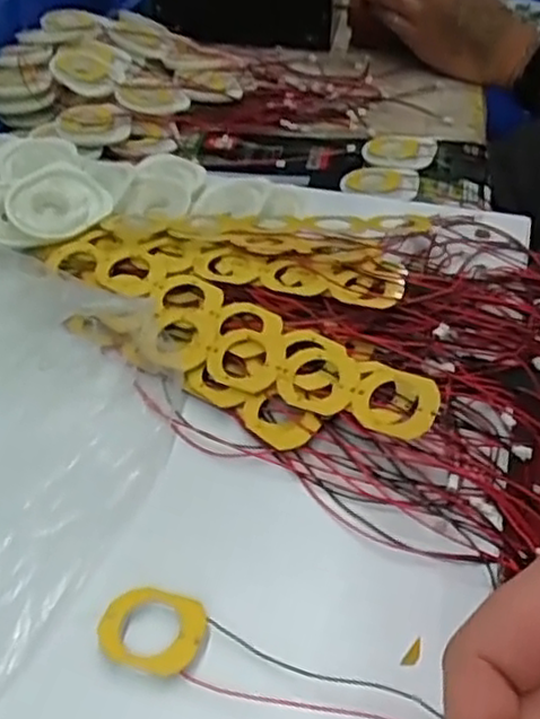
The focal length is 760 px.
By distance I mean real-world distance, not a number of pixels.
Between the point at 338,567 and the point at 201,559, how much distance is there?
2.19 inches

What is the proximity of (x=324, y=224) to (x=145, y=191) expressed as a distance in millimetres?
118

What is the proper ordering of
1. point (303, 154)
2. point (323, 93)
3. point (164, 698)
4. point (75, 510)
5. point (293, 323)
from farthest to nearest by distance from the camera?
point (323, 93)
point (303, 154)
point (293, 323)
point (75, 510)
point (164, 698)

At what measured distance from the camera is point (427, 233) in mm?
468

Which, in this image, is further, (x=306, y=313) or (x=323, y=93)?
(x=323, y=93)

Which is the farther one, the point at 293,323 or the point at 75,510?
the point at 293,323

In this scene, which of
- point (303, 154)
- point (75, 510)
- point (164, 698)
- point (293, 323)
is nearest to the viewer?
point (164, 698)

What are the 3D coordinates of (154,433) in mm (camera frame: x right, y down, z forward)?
(-54, 36, 361)

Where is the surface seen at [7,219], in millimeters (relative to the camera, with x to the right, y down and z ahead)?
(-149, -79, 453)

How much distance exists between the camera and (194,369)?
380 millimetres

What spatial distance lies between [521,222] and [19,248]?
31.1 centimetres

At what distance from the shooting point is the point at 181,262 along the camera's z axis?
1.425 ft

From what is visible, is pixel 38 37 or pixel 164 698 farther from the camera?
pixel 38 37

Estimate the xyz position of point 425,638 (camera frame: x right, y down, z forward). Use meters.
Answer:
(0.059, 0.106, 0.275)

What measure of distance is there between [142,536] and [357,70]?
577 millimetres

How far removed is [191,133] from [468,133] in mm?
233

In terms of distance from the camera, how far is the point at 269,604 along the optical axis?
0.287m

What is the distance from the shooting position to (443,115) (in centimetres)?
67.4

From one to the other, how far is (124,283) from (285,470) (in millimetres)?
150

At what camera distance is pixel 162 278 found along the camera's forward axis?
41.9cm

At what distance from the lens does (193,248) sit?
0.443 metres

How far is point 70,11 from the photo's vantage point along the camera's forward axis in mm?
732

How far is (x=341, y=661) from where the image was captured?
0.266 metres
